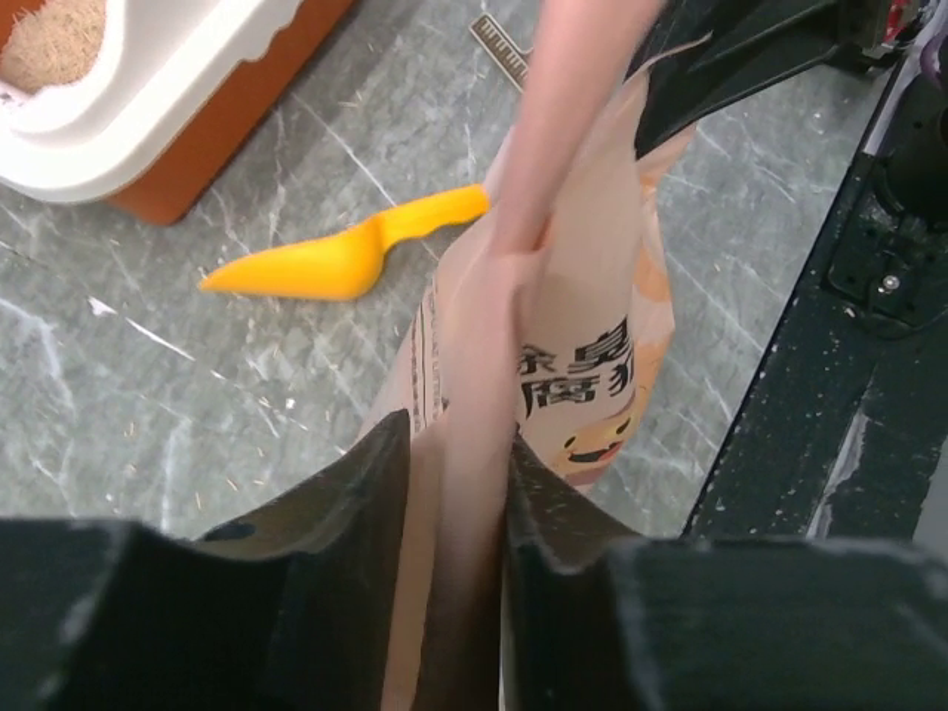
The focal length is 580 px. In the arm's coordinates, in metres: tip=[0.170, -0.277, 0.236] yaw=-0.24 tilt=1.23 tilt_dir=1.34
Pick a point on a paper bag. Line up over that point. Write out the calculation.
Paper bag: at (560, 378)
Where the gripper would land: (475, 510)
Offset right in the image ≈ 0.033 m
Offset up in the image ≈ 0.025 m
Image right, in the arm's axes = (cos(yaw), sin(yaw)) = (cos(-0.24), sin(-0.24)) = (0.971, -0.238)
Image up, in the arm's axes = (-sin(yaw), cos(yaw)) = (0.238, 0.971)
Move = offset right × image right + offset up × image up = 0.033 × (0.971, -0.238) + 0.025 × (0.238, 0.971) = (0.038, 0.016) m
Goal = tip + move = (0.170, -0.277) + (0.038, 0.016) = (0.208, -0.261) m
Distance to move = √(0.038² + 0.016²) = 0.041 m
Lined up already (within 0.02 m)? 0.041 ≥ 0.02, so no
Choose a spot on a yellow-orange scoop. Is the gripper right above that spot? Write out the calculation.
Yellow-orange scoop: at (336, 267)
Where the gripper would land: (475, 510)
Offset right in the image ≈ -0.088 m
Offset up in the image ≈ 0.145 m
Image right, in the arm's axes = (cos(yaw), sin(yaw)) = (cos(-0.24), sin(-0.24)) = (0.971, -0.238)
Image up, in the arm's axes = (-sin(yaw), cos(yaw)) = (0.238, 0.971)
Move = offset right × image right + offset up × image up = -0.088 × (0.971, -0.238) + 0.145 × (0.238, 0.971) = (-0.051, 0.162) m
Goal = tip + move = (0.170, -0.277) + (-0.051, 0.162) = (0.119, -0.115) m
Distance to move = √((-0.051)² + 0.162²) = 0.170 m
Lined up (within 0.02 m)? 0.170 ≥ 0.02, so no
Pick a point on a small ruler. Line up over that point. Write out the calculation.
Small ruler: at (489, 33)
Where the gripper would land: (475, 510)
Offset right in the image ≈ 0.008 m
Offset up in the image ≈ 0.371 m
Image right, in the arm's axes = (cos(yaw), sin(yaw)) = (cos(-0.24), sin(-0.24)) = (0.971, -0.238)
Image up, in the arm's axes = (-sin(yaw), cos(yaw)) = (0.238, 0.971)
Move = offset right × image right + offset up × image up = 0.008 × (0.971, -0.238) + 0.371 × (0.238, 0.971) = (0.096, 0.358) m
Goal = tip + move = (0.170, -0.277) + (0.096, 0.358) = (0.266, 0.081) m
Distance to move = √(0.096² + 0.358²) = 0.371 m
Lined up already (within 0.02 m)? 0.371 ≥ 0.02, so no
